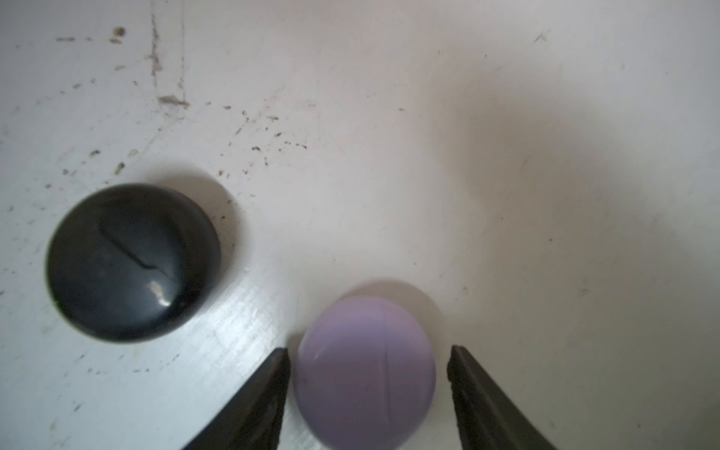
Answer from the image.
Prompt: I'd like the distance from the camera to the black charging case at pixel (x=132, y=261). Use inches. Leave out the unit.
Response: 3.1

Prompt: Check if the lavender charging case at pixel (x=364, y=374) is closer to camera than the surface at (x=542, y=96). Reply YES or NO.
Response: YES

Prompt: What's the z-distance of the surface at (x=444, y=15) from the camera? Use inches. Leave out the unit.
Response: 4.4

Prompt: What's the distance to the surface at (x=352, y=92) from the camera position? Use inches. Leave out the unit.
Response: 4.2

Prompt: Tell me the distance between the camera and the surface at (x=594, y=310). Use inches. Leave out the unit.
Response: 4.4

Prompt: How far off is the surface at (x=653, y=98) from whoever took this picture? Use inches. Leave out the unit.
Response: 4.7

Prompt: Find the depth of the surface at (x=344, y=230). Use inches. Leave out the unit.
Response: 4.1

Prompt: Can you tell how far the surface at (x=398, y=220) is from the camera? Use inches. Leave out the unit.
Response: 4.2

